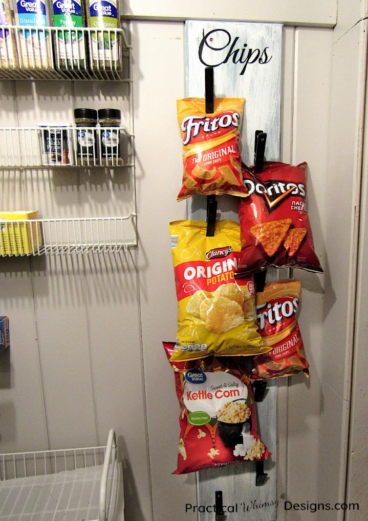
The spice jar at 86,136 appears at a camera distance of 0.91 m.
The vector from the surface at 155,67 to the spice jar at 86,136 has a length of 0.23 m.
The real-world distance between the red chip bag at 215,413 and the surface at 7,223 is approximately 0.61 m.
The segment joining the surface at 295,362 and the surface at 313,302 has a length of 0.15 m.
